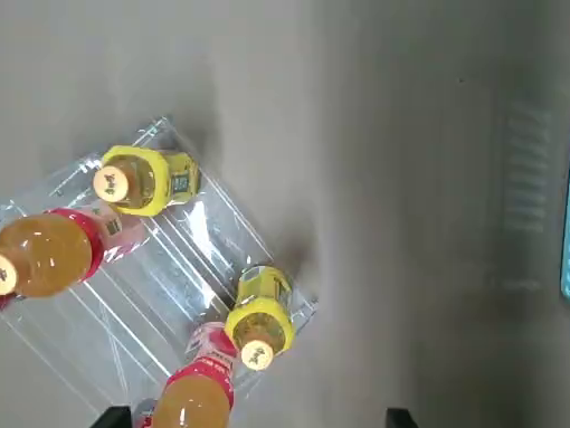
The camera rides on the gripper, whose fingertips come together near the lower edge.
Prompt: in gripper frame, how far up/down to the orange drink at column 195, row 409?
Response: 8.7 centimetres down.

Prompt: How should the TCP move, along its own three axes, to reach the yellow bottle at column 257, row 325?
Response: 2.1 centimetres left, then 3.0 centimetres down, then 25.0 centimetres forward.

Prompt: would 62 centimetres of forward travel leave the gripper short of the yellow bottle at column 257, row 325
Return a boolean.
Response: False

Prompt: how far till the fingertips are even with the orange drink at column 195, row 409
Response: 19.3 centimetres.

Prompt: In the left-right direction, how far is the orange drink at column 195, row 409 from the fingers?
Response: 7.0 centimetres left.

